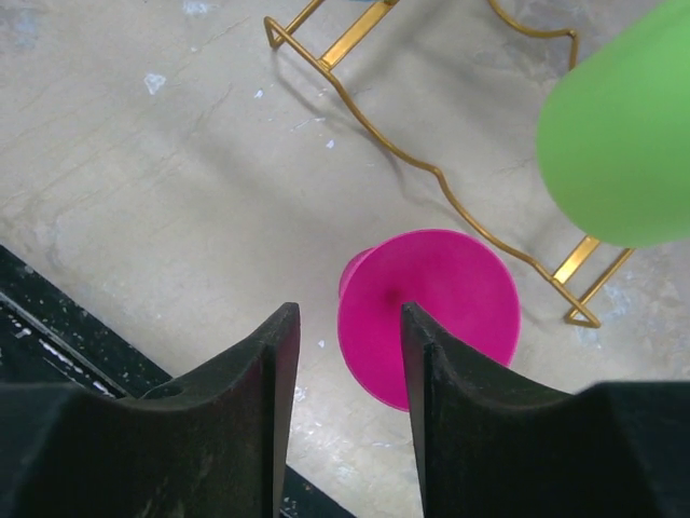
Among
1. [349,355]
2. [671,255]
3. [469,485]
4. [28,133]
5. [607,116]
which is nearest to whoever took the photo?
[469,485]

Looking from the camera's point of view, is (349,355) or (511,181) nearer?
(349,355)

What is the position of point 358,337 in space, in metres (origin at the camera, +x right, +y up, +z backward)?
(0.003, -0.037, -0.217)

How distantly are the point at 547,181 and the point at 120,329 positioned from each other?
0.33 metres

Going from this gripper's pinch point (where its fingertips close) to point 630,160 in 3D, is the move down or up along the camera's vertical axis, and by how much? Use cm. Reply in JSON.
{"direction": "up", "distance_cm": 4.9}

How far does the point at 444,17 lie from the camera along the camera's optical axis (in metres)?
0.36

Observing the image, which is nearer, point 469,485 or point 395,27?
point 469,485

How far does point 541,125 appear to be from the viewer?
169 millimetres

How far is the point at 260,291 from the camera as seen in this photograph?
0.35 m

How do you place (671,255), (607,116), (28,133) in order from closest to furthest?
(607,116)
(28,133)
(671,255)

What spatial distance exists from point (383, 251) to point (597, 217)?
9.0cm

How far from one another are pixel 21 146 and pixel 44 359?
174 millimetres

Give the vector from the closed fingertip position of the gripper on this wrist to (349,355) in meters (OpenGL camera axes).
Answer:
(0.000, -0.025, -0.043)

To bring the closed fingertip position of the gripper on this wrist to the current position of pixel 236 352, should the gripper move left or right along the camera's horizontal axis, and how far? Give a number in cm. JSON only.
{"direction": "left", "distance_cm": 2.6}

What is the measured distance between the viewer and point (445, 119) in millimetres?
356

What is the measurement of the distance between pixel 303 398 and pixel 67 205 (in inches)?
9.81

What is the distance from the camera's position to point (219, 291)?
1.139 ft

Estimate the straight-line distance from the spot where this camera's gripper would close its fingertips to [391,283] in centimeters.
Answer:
11.1

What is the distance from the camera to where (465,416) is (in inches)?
2.50

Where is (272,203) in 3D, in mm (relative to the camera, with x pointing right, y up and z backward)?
(-66, 50, -349)

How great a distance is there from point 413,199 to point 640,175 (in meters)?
0.23

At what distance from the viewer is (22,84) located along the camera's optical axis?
33.8 centimetres

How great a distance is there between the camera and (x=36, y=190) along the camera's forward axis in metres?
0.34

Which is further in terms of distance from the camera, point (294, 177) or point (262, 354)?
point (294, 177)

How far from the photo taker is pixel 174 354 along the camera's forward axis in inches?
13.61

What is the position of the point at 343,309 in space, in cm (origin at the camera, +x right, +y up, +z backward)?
(-0.4, -2.0, -19.5)

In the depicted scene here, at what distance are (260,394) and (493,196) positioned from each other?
0.32 m
